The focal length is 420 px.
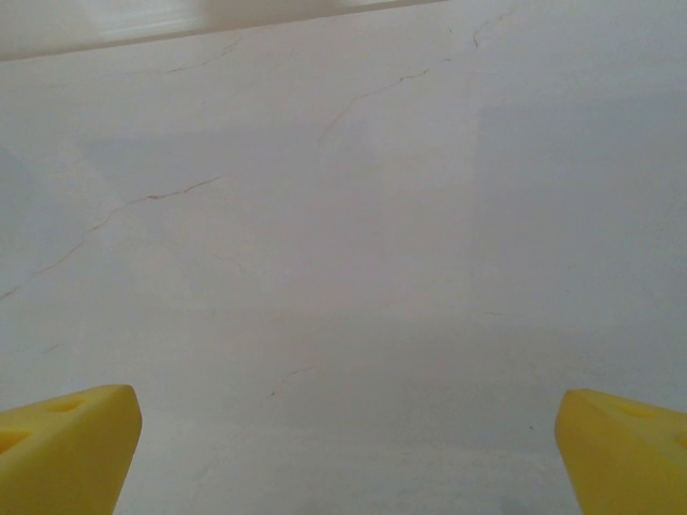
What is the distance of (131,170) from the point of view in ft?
0.964

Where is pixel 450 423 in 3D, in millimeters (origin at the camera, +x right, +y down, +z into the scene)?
(40, 61, 154)

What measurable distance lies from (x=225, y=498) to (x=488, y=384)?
106mm

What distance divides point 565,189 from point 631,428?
0.165 m

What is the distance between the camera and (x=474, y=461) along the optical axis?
0.474 feet

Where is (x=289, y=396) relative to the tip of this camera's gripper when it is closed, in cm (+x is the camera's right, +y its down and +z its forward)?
(-2.3, 2.3, 7.8)

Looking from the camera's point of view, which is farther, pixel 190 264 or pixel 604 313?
pixel 190 264

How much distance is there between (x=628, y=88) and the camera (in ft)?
0.813

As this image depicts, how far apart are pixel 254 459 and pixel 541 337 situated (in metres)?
0.121

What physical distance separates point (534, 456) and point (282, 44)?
14.30 inches

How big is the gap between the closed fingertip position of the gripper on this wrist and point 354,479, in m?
0.071

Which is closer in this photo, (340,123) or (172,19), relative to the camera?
(340,123)

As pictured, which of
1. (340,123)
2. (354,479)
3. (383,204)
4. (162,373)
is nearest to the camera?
(354,479)

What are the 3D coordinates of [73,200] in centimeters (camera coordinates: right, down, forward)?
(-18.3, -3.9, 28.6)

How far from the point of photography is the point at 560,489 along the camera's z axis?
13.5cm

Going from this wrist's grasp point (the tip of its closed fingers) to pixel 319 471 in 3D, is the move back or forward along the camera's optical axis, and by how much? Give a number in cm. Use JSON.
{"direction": "forward", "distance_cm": 5.8}

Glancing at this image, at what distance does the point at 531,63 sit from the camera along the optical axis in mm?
282

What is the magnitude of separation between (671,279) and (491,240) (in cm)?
7.2

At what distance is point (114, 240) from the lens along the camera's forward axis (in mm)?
251

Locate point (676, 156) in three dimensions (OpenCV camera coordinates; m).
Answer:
(0.168, -0.051, 0.209)

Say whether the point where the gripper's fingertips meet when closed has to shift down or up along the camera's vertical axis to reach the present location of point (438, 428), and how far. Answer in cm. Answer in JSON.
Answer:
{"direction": "down", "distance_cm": 2.9}

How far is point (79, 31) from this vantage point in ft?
1.540

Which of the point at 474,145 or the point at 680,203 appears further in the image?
the point at 474,145

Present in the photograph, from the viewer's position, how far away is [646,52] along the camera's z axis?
26.6 centimetres

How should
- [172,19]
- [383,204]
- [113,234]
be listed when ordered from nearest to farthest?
[383,204] → [113,234] → [172,19]

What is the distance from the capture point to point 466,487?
0.140 meters

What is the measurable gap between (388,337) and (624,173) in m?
0.147
